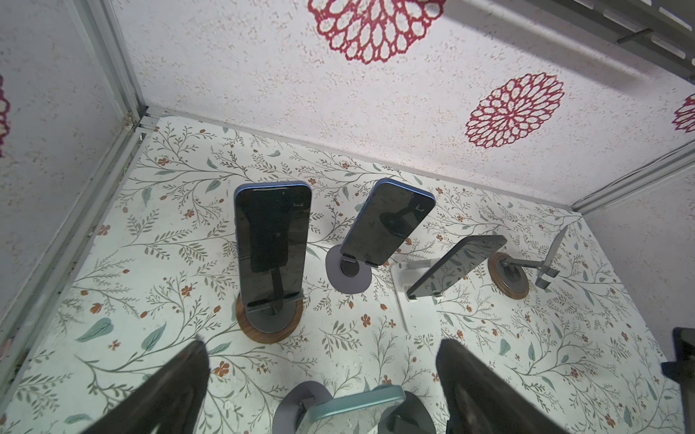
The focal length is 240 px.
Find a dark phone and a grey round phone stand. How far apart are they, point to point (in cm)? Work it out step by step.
Dark phone: at (474, 249), depth ~ 29.9 cm
Grey round phone stand: at (348, 275), depth ~ 40.5 cm
Offset across the image ~ 15.6 cm
Depth offset = 40.5 - 29.9 = 10.6 cm
Distance = sqrt(offset across the image**2 + depth offset**2) = sqrt(15.6**2 + 10.6**2) = 18.9 cm
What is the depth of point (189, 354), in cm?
7.4
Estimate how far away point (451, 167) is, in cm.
63.4
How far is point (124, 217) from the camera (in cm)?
35.3
